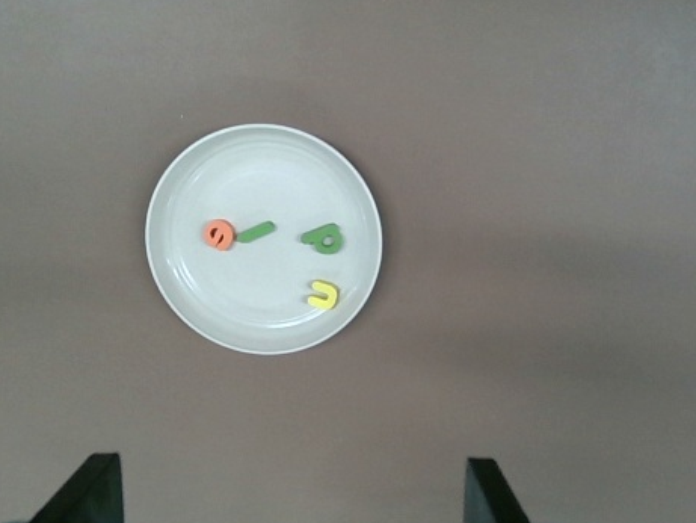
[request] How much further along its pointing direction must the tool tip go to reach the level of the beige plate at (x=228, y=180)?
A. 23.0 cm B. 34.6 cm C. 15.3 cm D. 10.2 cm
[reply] B
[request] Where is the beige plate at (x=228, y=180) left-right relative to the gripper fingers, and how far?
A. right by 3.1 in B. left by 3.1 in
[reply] B
